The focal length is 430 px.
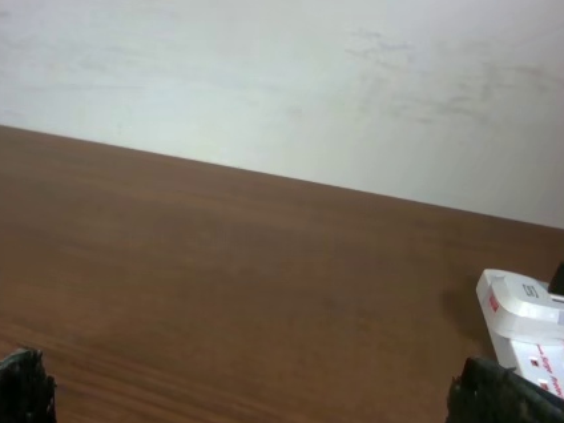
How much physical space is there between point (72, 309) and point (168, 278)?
3.40 inches

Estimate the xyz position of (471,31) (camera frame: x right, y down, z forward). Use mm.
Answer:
(222, -212, 522)

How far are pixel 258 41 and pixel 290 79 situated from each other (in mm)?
63

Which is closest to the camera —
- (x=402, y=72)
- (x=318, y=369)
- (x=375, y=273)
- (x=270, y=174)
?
(x=318, y=369)

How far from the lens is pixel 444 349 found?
364 mm

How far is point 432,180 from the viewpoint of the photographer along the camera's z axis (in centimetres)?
60.7

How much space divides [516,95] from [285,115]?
288 millimetres

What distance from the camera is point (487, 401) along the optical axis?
0.280 ft

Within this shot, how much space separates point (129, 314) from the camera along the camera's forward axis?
1.133 ft

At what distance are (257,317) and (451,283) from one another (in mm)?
212

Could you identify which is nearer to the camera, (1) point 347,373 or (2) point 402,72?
(1) point 347,373

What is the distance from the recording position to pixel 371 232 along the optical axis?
20.76 inches

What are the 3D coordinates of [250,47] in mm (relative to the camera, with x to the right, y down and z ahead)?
(-42, -217, 569)

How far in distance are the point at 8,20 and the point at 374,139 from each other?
555mm

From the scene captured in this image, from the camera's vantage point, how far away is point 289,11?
0.544m

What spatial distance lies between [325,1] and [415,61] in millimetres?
134

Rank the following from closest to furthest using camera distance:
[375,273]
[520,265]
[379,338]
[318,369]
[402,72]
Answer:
[318,369], [379,338], [375,273], [520,265], [402,72]

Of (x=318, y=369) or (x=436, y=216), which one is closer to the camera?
(x=318, y=369)

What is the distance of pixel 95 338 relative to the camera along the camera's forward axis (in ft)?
1.045

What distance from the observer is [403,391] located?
31.8 centimetres

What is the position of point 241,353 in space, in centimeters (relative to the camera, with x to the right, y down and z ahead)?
(-3.1, 10.8, 32.7)

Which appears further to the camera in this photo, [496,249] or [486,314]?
[496,249]

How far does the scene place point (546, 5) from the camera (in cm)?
49.9
